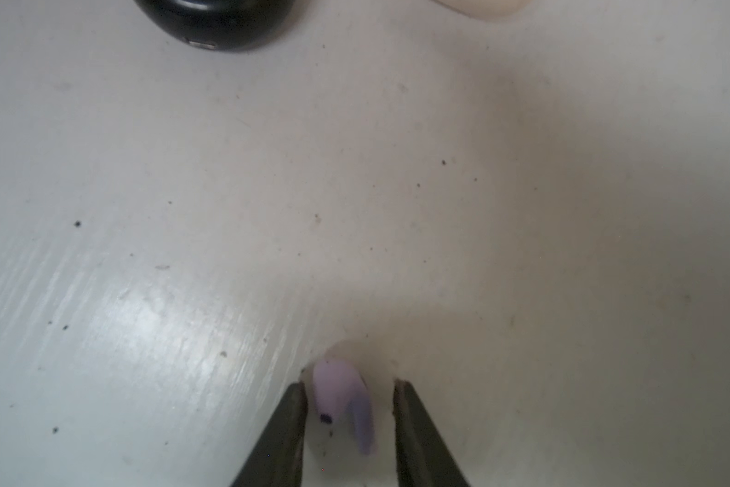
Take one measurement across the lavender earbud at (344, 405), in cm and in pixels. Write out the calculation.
Real size ≈ 1.7 cm
Edge pixels: (318, 412), (370, 399)
Size in the image = √((370 - 318)² + (412 - 399)²) = 54 px
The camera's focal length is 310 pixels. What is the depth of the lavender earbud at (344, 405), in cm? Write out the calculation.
Distance from the camera = focal length × real size / size in the image = 310 × 1.7 / 54 = 9.8 cm
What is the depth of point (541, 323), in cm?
10.4
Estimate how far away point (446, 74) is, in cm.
10.0
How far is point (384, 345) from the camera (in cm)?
10.0
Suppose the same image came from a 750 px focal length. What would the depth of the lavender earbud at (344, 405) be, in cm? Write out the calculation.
Distance from the camera = focal length × real size / size in the image = 750 × 1.7 / 54 = 23.6 cm
